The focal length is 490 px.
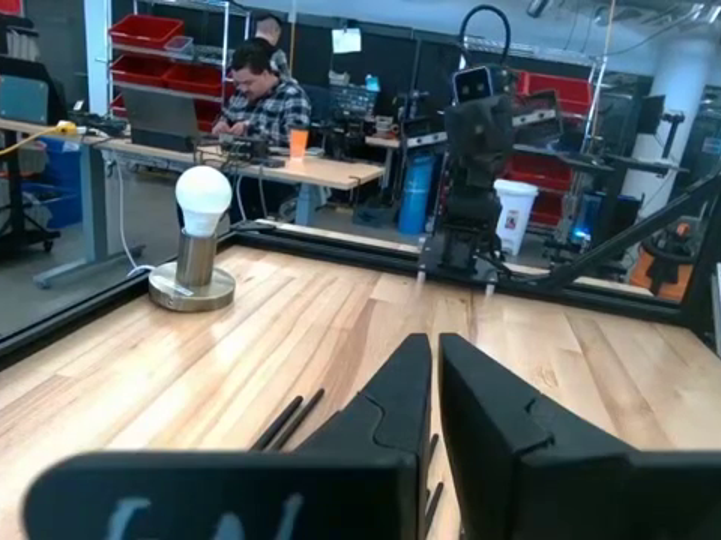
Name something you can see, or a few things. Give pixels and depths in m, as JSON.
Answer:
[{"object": "person", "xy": [262, 90], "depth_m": 2.682}, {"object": "brushes", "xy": [298, 420], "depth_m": 0.395}]

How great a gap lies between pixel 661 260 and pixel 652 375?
291.5 centimetres

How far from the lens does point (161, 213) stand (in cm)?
350.3

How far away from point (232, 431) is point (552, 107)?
1.542 ft

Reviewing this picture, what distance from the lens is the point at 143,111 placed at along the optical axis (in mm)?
2243

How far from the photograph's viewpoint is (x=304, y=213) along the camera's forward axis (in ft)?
7.700

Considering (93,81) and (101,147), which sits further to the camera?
(93,81)

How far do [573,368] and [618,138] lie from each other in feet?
12.146

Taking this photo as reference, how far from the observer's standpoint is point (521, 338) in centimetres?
59.6

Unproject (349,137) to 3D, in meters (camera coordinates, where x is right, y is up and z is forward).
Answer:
(-0.056, 0.709, 2.615)

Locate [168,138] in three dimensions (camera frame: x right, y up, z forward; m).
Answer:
(-0.810, 0.558, 2.126)

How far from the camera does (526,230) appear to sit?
3870 millimetres

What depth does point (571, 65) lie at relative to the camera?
387.7cm

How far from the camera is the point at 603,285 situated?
0.786 metres

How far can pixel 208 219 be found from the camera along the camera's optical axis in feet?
1.794

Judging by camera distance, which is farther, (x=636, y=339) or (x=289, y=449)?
(x=636, y=339)

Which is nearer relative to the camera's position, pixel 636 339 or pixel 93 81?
pixel 636 339

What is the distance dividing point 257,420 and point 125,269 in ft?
8.784
